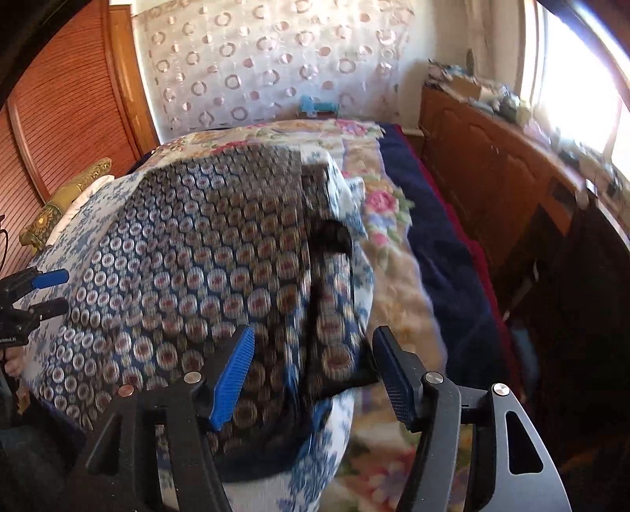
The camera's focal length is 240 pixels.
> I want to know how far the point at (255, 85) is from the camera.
About 1.487 m from the camera.
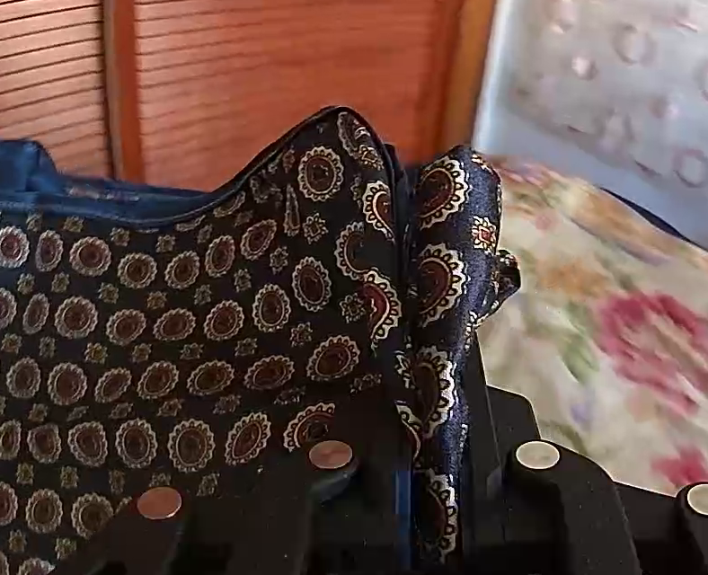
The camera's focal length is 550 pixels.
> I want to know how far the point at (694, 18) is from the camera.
About 1.318 m from the camera.
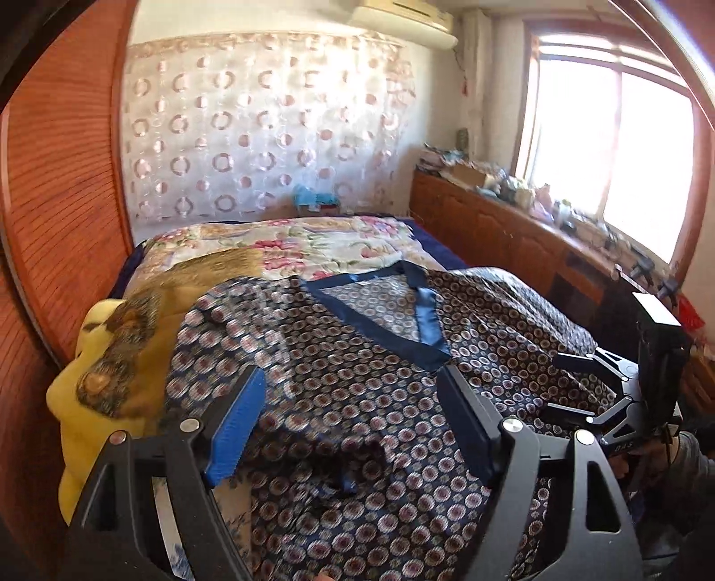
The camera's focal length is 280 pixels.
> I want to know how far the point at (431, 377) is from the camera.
About 0.300 m from the camera.
